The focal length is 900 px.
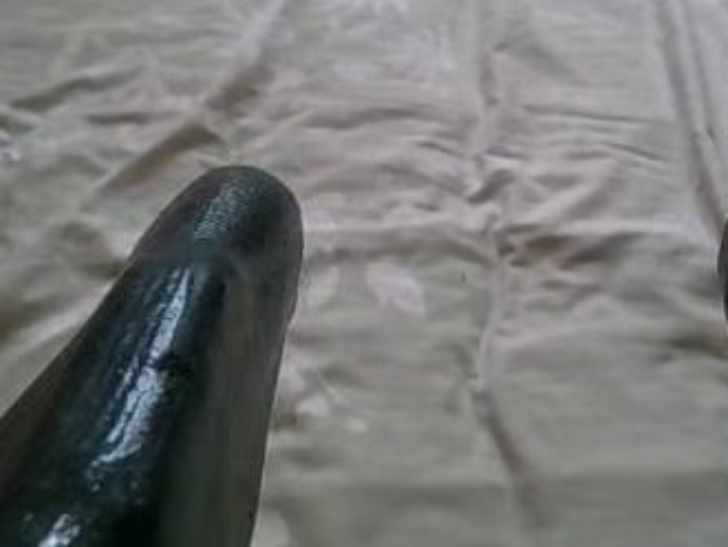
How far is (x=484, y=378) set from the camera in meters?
0.452

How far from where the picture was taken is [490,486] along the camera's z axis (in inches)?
16.39

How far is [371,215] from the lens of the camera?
1.712 ft

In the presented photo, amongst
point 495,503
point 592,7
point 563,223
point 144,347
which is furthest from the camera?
point 592,7

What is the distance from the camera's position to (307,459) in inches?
16.70

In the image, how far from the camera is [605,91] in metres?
0.591

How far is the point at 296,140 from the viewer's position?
0.562 metres

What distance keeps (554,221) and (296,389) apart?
0.592 feet

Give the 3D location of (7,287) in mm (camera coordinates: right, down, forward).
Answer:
(-187, 6, 488)

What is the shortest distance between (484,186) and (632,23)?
0.218m

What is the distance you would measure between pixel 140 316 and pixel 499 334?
16.07 inches

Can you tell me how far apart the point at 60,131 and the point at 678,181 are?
38.7 centimetres

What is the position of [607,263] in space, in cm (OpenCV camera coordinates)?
(13.7, -0.6, 49.1)

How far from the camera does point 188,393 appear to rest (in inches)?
2.60

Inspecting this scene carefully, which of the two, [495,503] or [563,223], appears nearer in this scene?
[495,503]

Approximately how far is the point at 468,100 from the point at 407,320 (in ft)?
0.613

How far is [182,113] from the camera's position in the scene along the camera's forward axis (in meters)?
0.578

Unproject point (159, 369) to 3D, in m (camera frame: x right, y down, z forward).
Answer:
(-0.014, 0.007, 0.066)

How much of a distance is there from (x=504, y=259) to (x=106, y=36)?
33.3 cm

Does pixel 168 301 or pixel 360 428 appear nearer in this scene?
pixel 168 301

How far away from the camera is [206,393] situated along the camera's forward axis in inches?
2.70

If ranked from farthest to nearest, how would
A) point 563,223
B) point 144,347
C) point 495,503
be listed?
point 563,223, point 495,503, point 144,347

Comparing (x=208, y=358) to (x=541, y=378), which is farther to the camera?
(x=541, y=378)
